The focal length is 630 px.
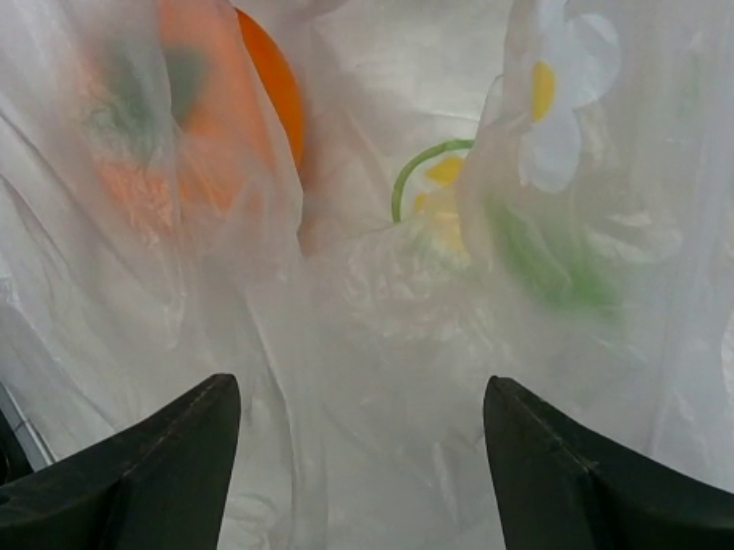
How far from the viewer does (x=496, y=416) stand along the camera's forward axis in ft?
0.436

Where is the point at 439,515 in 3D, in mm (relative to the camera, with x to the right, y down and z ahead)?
(25, 83, 212)

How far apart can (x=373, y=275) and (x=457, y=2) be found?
0.105m

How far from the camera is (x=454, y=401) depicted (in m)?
0.224

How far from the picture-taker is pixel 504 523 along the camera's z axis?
124mm

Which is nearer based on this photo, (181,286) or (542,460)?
(542,460)

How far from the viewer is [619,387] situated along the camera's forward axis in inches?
7.83

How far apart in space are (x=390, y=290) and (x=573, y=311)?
0.065m

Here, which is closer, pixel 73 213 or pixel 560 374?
pixel 560 374

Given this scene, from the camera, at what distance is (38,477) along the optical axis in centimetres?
8.4

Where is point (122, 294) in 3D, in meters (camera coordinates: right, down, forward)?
(-0.104, 0.008, 0.265)

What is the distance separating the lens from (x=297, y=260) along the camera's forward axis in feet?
0.797

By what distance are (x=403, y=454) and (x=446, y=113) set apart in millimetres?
124

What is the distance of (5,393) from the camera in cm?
27.1

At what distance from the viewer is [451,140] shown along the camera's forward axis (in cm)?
22.5

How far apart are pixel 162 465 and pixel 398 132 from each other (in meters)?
0.167

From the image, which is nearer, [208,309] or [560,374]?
[560,374]
